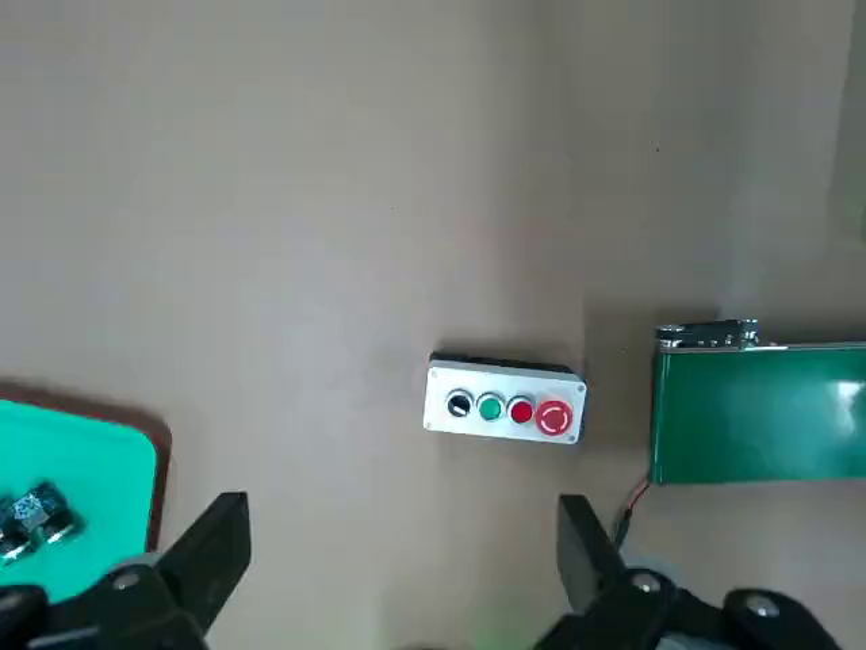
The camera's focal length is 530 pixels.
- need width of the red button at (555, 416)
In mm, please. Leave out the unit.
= 37
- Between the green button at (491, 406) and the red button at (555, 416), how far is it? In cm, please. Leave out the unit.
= 6.7
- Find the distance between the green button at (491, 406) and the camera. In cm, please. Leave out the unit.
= 55.5
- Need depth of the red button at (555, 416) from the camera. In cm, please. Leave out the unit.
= 54.9
